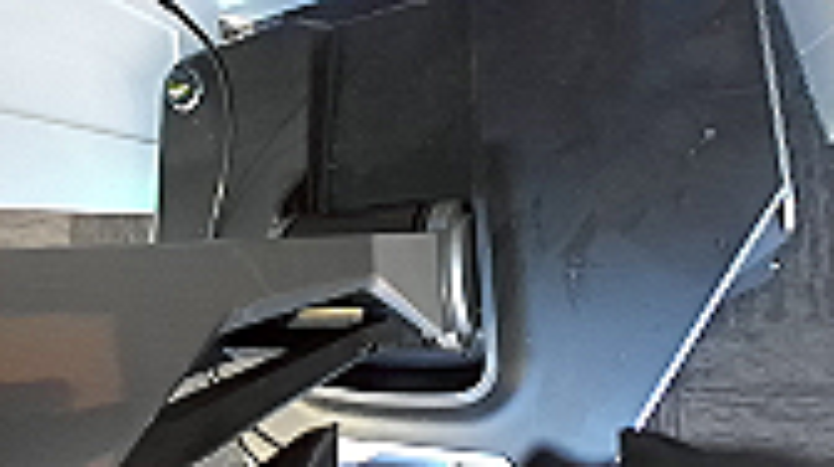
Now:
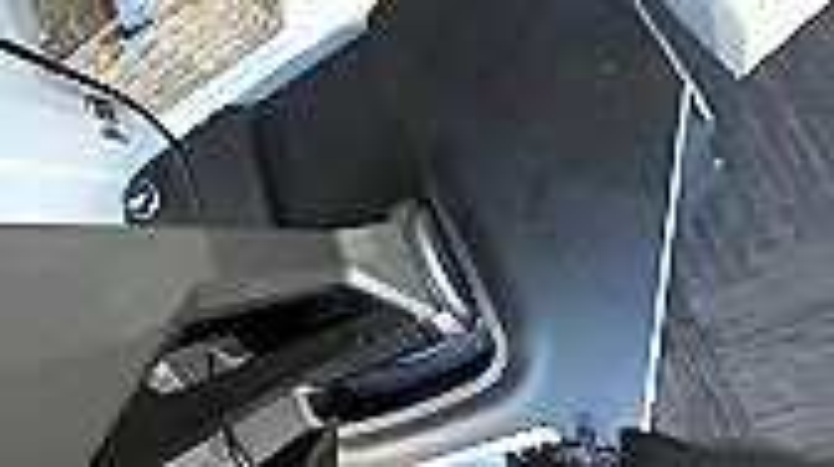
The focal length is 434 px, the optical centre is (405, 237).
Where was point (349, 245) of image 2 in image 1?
[382, 253]
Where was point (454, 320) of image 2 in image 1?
[455, 340]
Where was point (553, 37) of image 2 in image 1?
[665, 79]
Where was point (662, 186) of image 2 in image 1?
[711, 281]
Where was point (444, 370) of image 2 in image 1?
[427, 365]
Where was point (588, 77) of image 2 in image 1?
[684, 136]
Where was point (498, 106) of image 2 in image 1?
[578, 132]
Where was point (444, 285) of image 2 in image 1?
[458, 305]
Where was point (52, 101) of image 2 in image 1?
out of view
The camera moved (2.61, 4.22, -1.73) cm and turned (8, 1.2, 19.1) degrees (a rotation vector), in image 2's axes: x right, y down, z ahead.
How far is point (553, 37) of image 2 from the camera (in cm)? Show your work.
Same point in image 1: (665, 79)
Lens distortion: small
Without the rotation = (665, 79) rotated by (-8, -1.2, -19.1) degrees = (588, 76)
Parallax in y = 76 - 37 = 39 px
Pixels from centre = 76 - 237 = -161 px
Depth = (focal length · move down - pixels from centre · move ahead) / parallax = (434 · 4.22 - (-161) · (-1.73)) / 39 = (1831.48 - 278.53) / 39 = 1552.95 / 39 = 39.8 cm
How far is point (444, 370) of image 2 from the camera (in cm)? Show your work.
Same point in image 1: (427, 365)
Lens distortion: small
Without the rotation = (427, 365) rotated by (-8, -1.2, -19.1) degrees = (472, 419)
Parallax in y = 419 - 370 = 49 px
Pixels from centre = 419 - 237 = 182 px
Depth = (focal length · move down - pixels from centre · move ahead) / parallax = (434 · 4.22 - 182 · (-1.73)) / 49 = (1831.48 - (-314.86)) / 49 = 2146.34 / 49 = 43.8 cm
